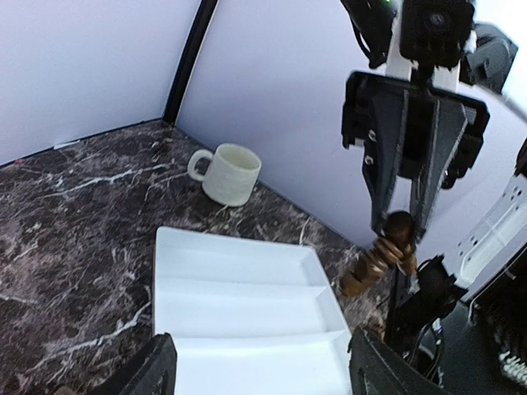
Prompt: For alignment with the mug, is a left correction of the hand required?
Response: Yes

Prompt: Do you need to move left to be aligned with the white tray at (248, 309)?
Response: Yes

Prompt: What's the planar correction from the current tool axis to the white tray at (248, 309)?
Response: Left 15 mm and down 203 mm

